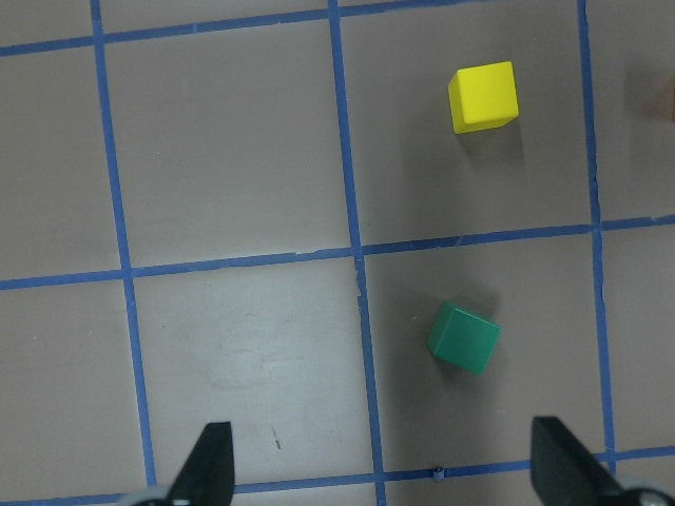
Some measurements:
dist the surface at (212, 120) to the surface at (401, 402) (cm):
35
the surface at (212, 120) depth from viewpoint (cm):
50
depth reading for the surface at (579, 252) (cm):
50
